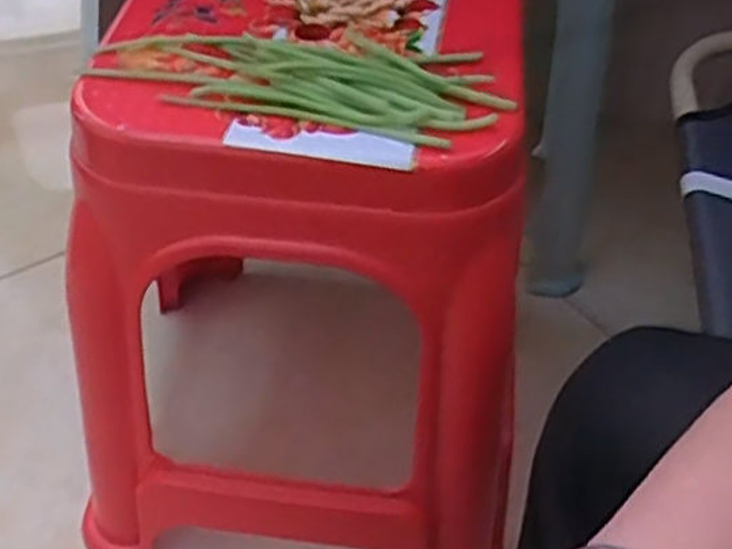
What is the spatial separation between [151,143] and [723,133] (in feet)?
1.539

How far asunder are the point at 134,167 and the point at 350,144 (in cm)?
13.4

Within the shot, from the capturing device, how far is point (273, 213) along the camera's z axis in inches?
21.07

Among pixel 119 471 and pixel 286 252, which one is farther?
pixel 119 471

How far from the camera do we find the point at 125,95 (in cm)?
54.3

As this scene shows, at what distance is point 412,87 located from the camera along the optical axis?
1.777 feet

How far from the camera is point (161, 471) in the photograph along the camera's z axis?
701mm

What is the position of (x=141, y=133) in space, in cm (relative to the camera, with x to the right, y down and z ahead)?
(-13.5, -8.5, 51.8)

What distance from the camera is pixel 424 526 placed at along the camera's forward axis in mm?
717

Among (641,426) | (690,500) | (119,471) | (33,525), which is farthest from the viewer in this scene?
(33,525)

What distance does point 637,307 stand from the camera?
1104mm

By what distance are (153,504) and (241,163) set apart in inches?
14.09

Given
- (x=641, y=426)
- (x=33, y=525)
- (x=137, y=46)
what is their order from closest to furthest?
(x=641, y=426), (x=137, y=46), (x=33, y=525)

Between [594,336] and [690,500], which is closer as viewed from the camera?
[690,500]

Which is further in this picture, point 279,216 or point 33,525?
point 33,525

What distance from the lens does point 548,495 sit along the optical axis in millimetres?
457

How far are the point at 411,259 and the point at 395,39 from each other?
0.162 m

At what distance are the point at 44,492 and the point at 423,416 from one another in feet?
1.389

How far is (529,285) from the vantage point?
1100mm

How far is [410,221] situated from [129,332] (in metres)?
0.230

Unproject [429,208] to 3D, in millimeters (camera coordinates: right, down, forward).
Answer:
(38, -40, 529)

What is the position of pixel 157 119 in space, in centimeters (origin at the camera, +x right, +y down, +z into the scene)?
(-12.7, -9.5, 52.6)

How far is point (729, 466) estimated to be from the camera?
1.033 ft
